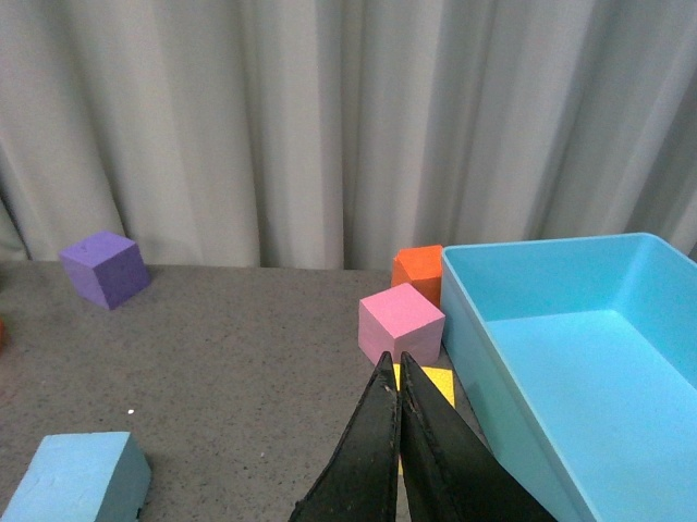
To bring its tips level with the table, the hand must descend 0.241 metres.
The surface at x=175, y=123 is 0.189 metres above the table.
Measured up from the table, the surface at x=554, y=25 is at 0.279 metres.
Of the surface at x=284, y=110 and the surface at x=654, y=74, the surface at x=654, y=74 is higher.
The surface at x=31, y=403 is 0.000 metres above the table.
